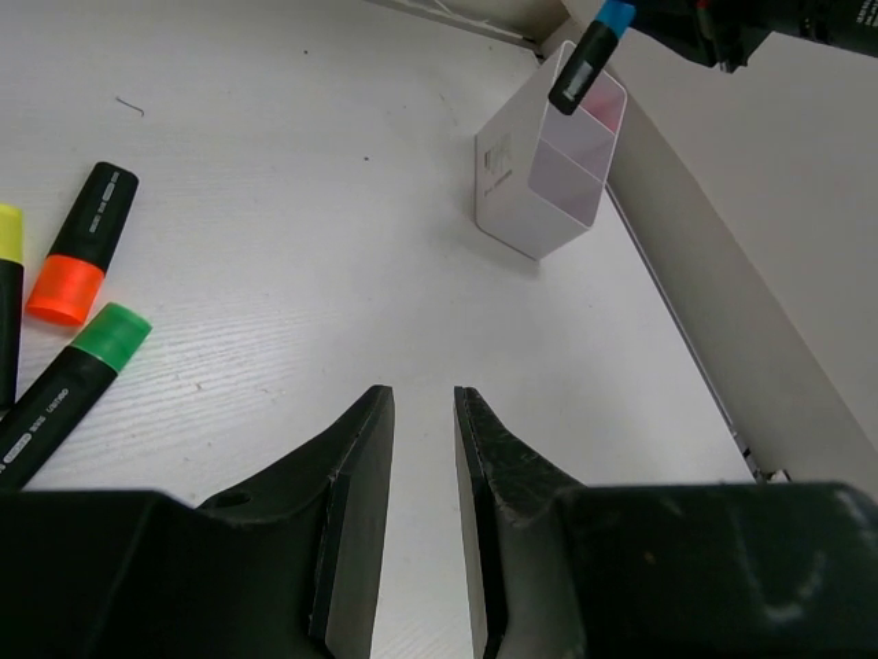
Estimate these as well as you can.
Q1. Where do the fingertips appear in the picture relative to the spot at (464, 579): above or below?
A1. The fingertips appear above the spot at (464, 579) in the picture.

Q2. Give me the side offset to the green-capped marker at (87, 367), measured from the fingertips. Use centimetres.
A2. Should be 17.0 cm left.

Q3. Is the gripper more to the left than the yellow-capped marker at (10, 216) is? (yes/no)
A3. No

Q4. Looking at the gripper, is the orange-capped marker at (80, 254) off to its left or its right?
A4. Should be left.

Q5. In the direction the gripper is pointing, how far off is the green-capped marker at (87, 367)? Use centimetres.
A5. 7.3 cm more.

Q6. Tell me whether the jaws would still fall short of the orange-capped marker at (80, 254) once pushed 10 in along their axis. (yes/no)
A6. No

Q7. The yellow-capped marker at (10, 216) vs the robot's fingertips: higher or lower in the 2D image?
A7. In the 2D image, the yellow-capped marker at (10, 216) appears higher than the robot's fingertips.

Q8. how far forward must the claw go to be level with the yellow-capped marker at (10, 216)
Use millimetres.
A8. Roughly 136 mm.

